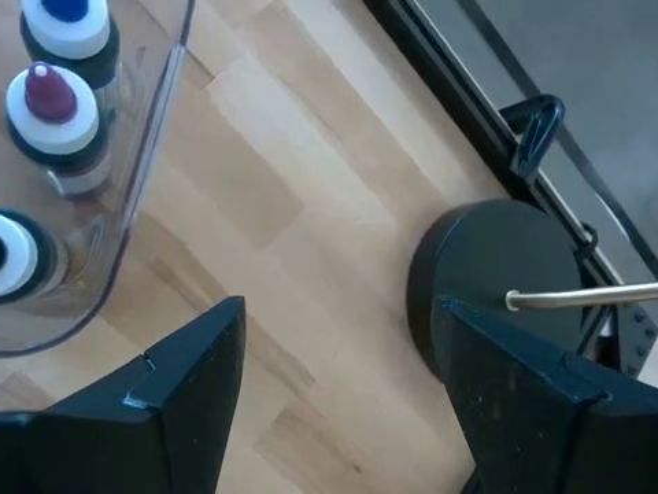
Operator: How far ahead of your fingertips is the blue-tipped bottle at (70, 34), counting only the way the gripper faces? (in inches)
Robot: 2.9
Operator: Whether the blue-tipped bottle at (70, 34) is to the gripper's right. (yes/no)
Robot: no
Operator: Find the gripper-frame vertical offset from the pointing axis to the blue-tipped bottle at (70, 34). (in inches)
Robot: up by 2.8
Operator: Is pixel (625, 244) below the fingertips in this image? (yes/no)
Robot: no
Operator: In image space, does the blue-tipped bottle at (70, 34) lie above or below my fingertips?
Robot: above
